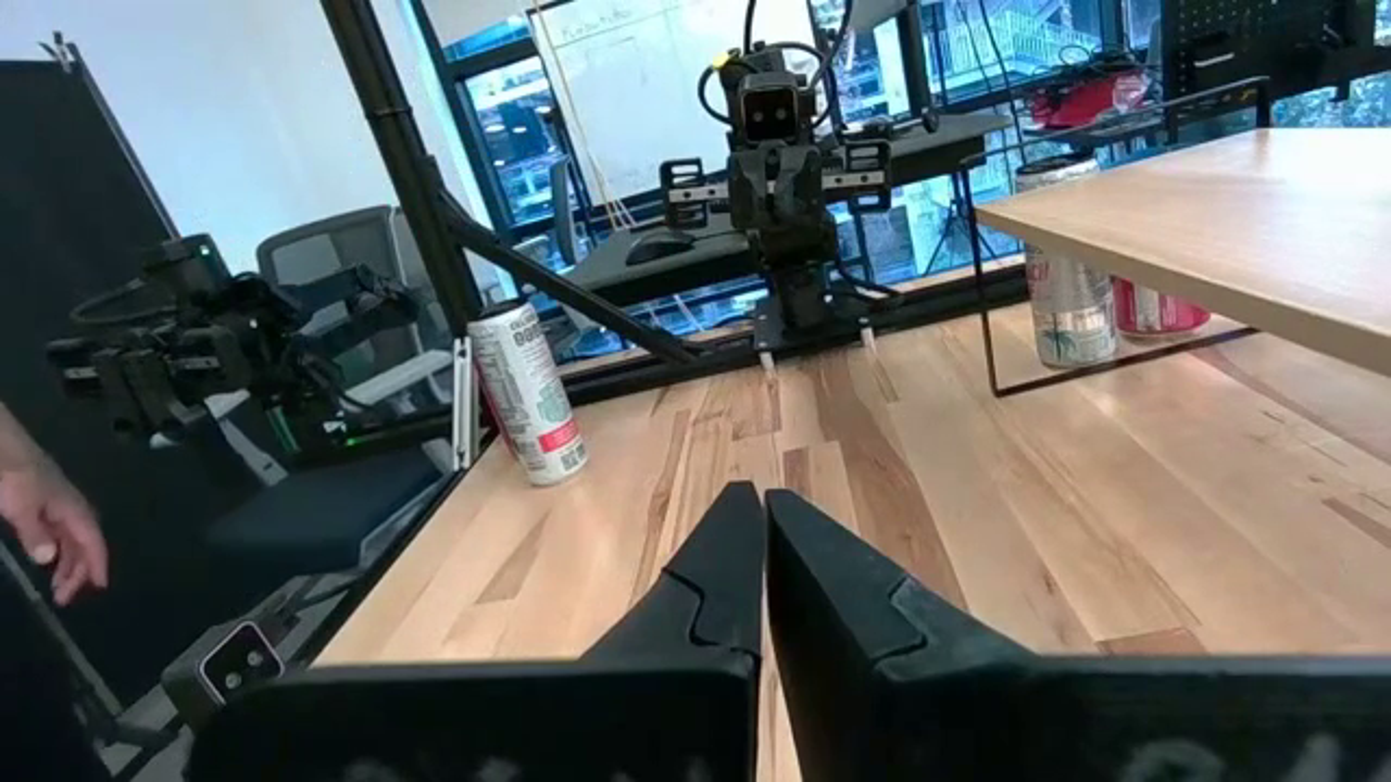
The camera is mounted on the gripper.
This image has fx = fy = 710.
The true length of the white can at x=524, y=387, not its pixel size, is 158 millimetres.
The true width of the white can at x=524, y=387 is 61 millimetres.
